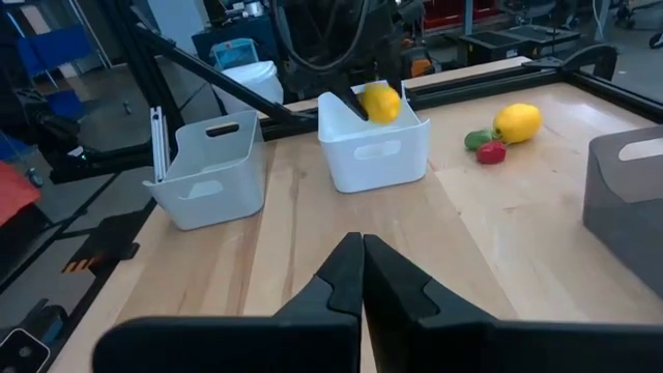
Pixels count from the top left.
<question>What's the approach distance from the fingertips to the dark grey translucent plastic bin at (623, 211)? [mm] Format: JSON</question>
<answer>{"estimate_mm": 149}</answer>
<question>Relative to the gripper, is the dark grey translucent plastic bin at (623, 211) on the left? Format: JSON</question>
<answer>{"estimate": false}</answer>
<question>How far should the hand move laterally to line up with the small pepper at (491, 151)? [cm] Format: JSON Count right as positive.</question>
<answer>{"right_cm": 19.3}</answer>
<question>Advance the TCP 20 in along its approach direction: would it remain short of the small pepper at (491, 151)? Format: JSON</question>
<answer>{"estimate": false}</answer>
